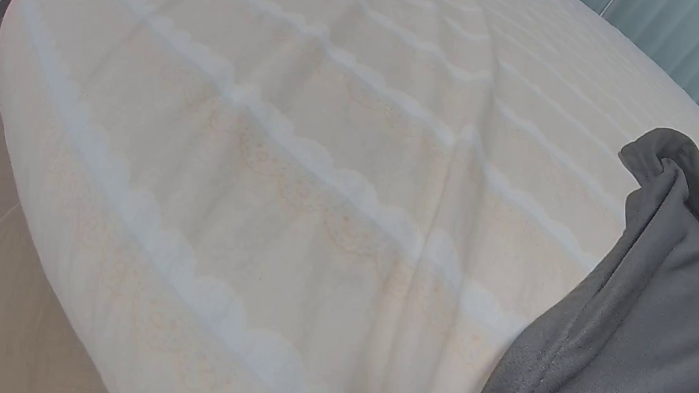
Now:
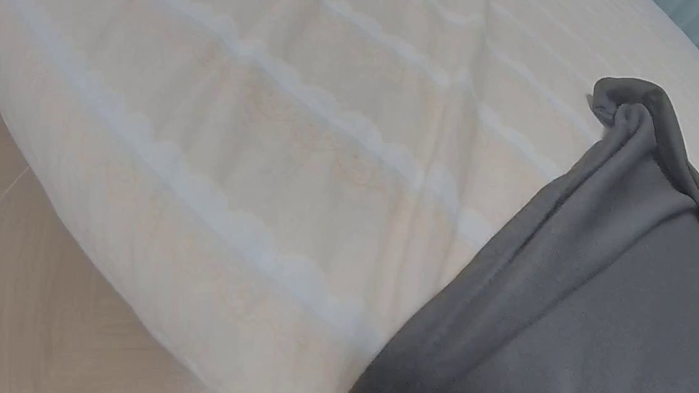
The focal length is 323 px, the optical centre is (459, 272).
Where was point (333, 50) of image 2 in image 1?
[332, 101]
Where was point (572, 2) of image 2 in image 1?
[578, 62]
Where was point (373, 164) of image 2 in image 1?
[366, 229]
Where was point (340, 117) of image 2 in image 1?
[332, 174]
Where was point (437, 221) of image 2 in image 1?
[436, 296]
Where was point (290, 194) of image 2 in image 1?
[268, 259]
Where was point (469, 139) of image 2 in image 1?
[475, 202]
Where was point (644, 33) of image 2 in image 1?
[648, 92]
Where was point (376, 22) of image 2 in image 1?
[380, 75]
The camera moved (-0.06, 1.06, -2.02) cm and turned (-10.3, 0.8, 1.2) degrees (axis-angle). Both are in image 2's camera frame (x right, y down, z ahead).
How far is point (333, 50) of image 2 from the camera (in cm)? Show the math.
Match in image 1: (332, 101)
Lens distortion: too large to triangulate
Depth ≈ 15.6 cm
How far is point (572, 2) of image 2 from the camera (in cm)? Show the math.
Match in image 1: (578, 62)
Lens distortion: too large to triangulate
Depth ≈ 35.2 cm
